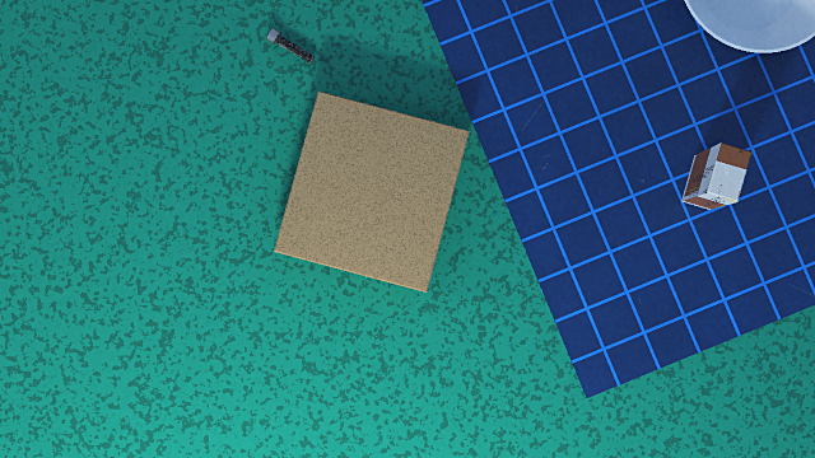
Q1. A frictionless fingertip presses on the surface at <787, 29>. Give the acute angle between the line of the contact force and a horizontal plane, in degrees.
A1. About 43°

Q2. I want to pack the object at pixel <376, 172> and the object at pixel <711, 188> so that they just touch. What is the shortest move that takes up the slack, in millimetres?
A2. About 140 mm

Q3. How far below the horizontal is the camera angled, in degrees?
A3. About 86°

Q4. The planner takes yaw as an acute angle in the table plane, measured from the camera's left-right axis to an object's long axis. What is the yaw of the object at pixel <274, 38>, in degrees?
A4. About 32°

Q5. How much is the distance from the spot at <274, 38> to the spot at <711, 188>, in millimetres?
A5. About 280 mm

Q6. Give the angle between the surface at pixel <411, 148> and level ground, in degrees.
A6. About 0°

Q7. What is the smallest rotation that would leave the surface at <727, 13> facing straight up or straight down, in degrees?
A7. About 0°

